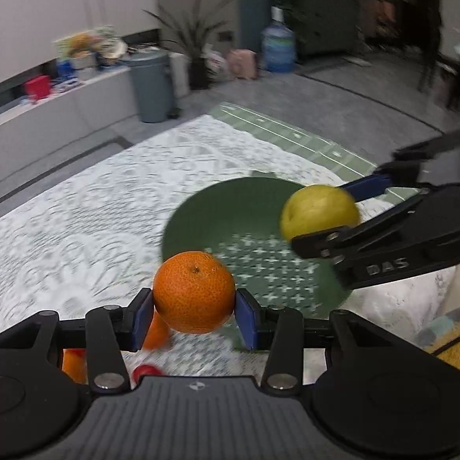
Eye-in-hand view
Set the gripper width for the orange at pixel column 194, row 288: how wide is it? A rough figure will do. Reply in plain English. 4 cm or so.
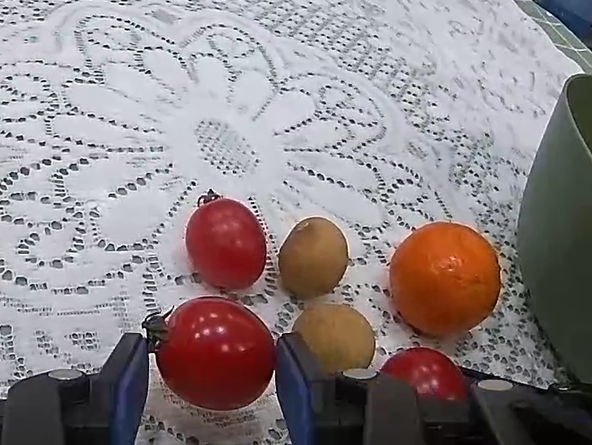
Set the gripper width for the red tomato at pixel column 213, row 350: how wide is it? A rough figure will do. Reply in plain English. 3 cm or so.
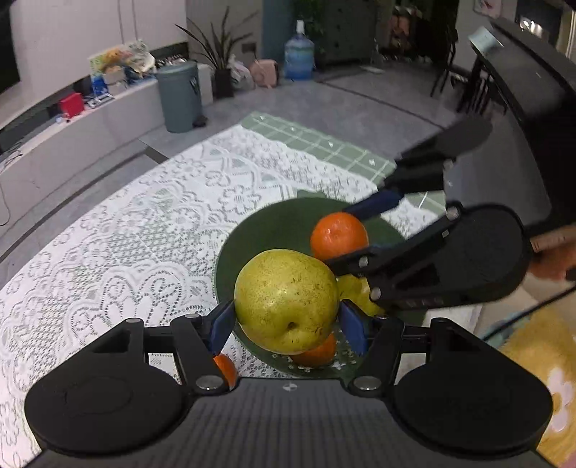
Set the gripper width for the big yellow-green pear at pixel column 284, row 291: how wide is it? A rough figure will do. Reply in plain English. 5 cm or so.
